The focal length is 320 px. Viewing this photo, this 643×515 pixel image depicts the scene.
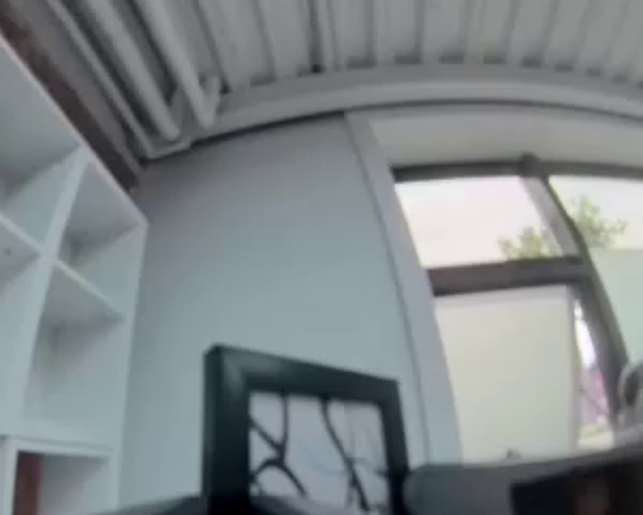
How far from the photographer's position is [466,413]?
113.2 cm

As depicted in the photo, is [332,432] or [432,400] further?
[432,400]

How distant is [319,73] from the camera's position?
154.9cm

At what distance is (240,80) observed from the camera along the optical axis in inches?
58.05

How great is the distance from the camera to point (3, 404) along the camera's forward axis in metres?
0.271

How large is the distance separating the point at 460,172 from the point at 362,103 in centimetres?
61.9

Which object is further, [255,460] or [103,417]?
[103,417]

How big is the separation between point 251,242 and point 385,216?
18.77 inches

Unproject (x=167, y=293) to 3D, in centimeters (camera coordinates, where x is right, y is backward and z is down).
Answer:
(-51.9, -101.2, 11.1)

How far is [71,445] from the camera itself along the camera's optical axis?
0.377 metres

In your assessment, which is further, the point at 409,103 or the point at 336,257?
the point at 409,103

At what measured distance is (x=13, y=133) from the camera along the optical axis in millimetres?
487

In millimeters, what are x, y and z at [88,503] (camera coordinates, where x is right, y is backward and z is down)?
(-450, -407, 488)

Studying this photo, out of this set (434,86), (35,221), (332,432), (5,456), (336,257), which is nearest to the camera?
(332,432)

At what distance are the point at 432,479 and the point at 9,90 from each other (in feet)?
2.685

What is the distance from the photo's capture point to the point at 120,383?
55.4cm

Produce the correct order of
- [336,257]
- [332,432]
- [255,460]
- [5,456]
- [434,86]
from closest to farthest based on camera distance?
[255,460]
[332,432]
[5,456]
[336,257]
[434,86]

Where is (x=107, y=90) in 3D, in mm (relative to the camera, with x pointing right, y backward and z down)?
(-729, -1001, -665)

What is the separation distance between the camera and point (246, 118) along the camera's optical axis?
1.419 m

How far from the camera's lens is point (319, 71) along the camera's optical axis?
1558 millimetres

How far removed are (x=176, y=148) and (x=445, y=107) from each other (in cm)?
123.3

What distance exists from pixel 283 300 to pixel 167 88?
1.131 meters

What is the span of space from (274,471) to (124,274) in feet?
2.511
